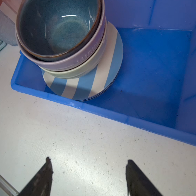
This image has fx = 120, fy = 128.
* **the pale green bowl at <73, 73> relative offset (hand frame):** 1.0 in to the left, 1.3 in up, 5.6 in forward
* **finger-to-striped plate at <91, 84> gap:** 7.2 in
